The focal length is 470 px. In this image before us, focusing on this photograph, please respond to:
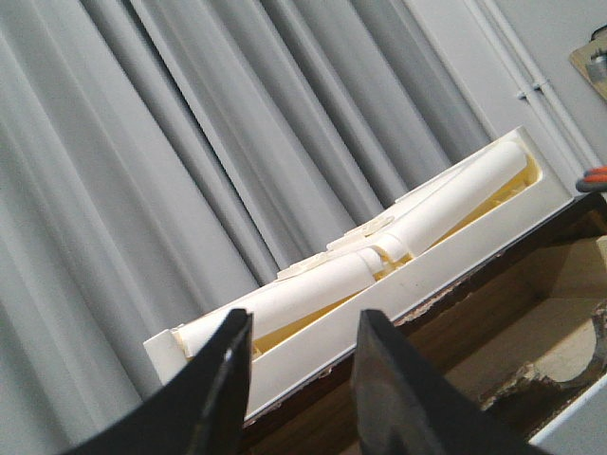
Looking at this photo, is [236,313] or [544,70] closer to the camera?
[236,313]

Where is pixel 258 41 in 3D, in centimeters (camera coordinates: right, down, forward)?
(-9.4, -34.5, 96.8)

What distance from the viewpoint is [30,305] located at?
740mm

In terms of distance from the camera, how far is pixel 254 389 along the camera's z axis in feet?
0.93

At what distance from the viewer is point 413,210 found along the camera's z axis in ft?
1.15

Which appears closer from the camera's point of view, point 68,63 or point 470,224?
point 470,224

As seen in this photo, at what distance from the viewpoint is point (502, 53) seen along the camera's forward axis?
42.28 inches

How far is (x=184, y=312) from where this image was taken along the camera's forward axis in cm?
80.1

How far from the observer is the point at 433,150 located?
101.2 centimetres

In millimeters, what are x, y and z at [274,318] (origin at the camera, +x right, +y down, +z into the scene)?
(-19, 70, 299)

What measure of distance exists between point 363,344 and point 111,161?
86.0 centimetres

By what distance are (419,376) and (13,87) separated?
969 mm

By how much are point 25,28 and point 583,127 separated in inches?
46.82

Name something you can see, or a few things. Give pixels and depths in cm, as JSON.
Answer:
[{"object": "white tray", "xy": [409, 283], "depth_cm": 32.1}]

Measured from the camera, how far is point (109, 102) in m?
0.87

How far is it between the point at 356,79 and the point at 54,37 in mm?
607

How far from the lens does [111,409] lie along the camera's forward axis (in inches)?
28.22

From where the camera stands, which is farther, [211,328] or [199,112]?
[199,112]
